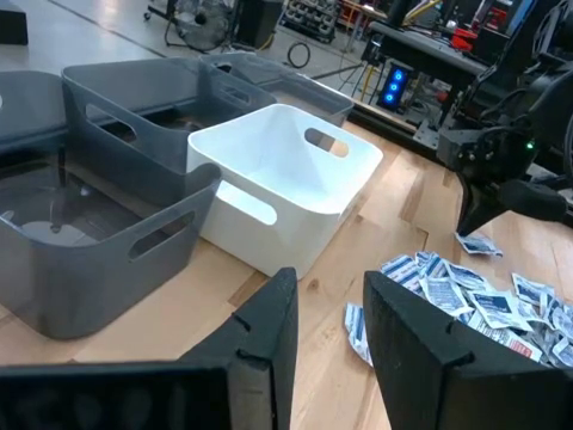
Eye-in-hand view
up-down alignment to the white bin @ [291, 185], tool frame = Down: 7.4cm.
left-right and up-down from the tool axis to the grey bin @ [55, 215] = Left: 22.4cm and down: 5.9cm.
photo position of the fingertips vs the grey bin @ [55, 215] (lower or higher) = Lower.
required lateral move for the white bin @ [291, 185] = Left.
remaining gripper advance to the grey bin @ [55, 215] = 21.7cm.
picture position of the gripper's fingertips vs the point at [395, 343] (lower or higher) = Higher.
